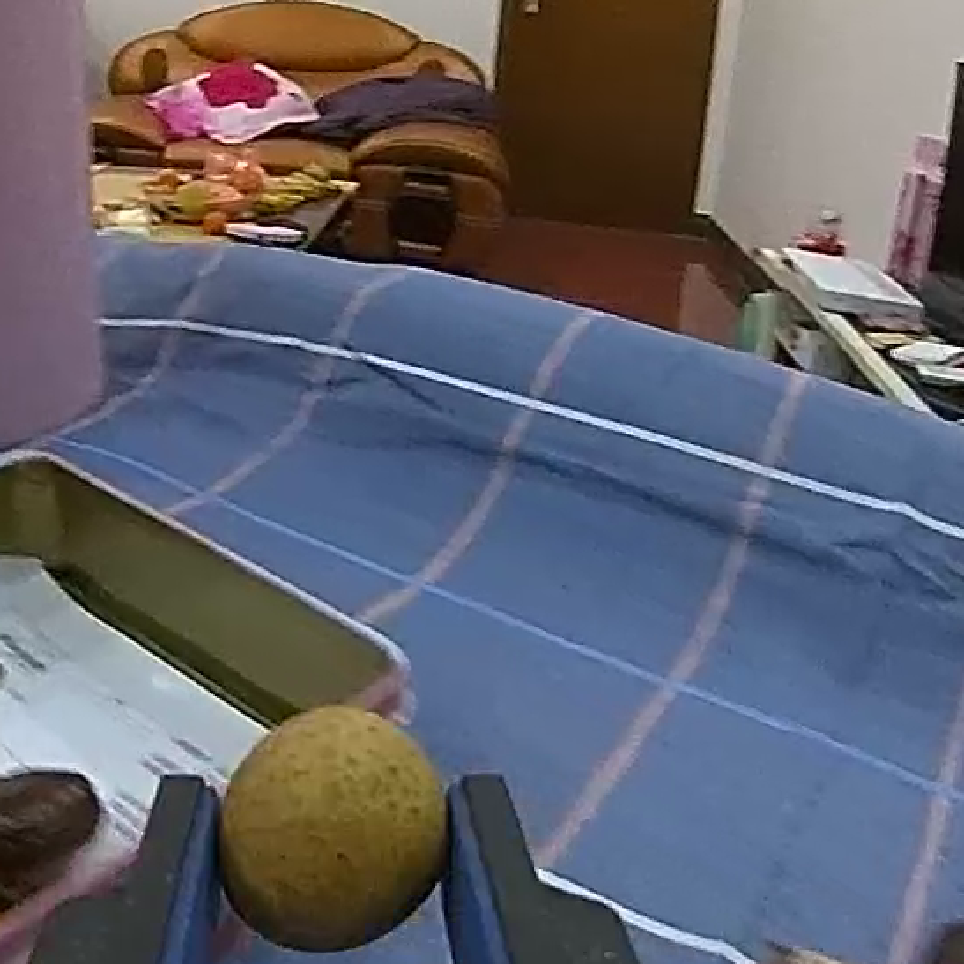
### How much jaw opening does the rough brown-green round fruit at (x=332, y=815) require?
2.4 centimeters

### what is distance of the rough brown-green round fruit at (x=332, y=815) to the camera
10.9 centimeters

